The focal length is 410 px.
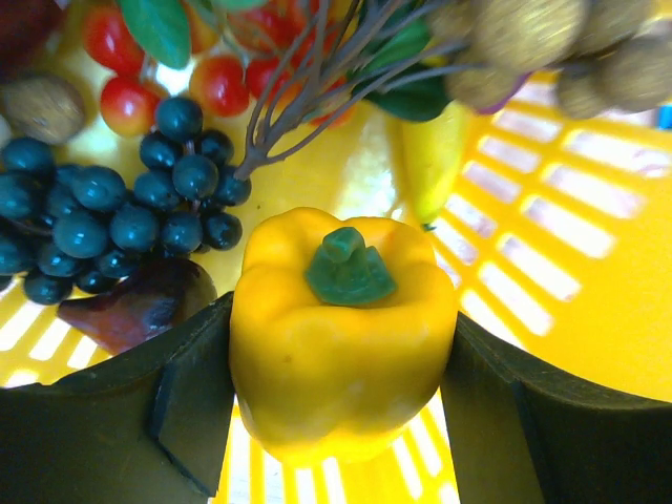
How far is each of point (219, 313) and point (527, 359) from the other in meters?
0.083

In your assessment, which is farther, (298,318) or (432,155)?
(432,155)

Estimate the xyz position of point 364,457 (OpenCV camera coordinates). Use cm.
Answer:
(0.7, 6.3, 12.8)

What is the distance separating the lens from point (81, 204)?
15.9 centimetres

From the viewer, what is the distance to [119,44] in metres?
0.155

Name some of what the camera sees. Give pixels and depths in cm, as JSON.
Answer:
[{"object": "yellow pepper", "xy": [341, 336], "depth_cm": 9.7}]

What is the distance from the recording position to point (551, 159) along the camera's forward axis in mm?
163

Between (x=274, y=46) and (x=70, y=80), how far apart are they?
8.8 cm

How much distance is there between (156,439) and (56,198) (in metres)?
0.133

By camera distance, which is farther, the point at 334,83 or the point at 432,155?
the point at 432,155

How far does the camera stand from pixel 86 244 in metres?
0.156

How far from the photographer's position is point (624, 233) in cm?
13.0

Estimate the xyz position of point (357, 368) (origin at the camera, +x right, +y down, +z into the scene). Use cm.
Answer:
(0.4, 2.7, 10.0)

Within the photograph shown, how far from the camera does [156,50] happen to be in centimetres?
14.5

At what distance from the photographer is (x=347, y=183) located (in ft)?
0.707

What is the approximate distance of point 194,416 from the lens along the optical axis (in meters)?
0.095

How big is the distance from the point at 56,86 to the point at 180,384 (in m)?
0.142

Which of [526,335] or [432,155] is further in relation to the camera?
[432,155]
